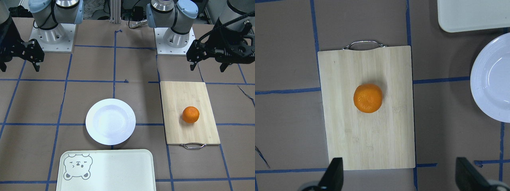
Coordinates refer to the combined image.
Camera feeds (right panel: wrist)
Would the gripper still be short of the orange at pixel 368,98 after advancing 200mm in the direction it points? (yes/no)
yes
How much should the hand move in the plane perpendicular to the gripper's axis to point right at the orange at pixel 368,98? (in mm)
48 to the left, 25 up
